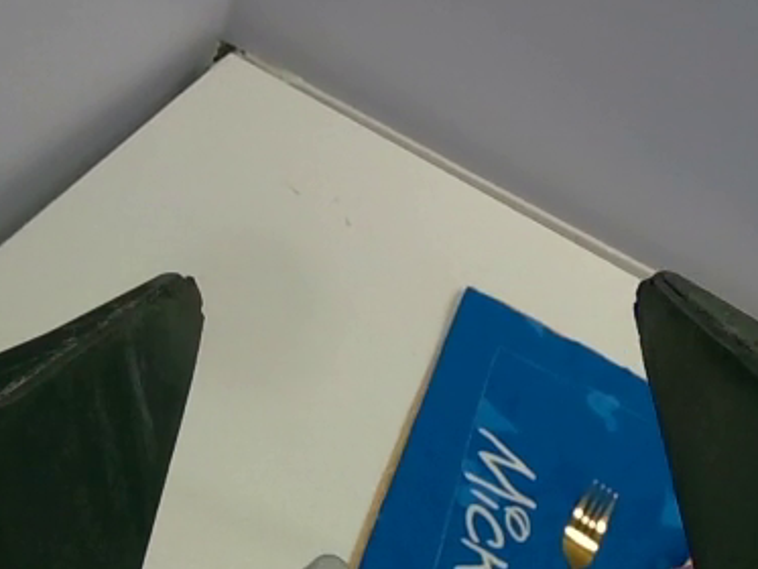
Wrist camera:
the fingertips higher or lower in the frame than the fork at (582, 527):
higher
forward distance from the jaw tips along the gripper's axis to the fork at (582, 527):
83 mm
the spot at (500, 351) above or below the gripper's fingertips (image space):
below
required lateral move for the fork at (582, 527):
right
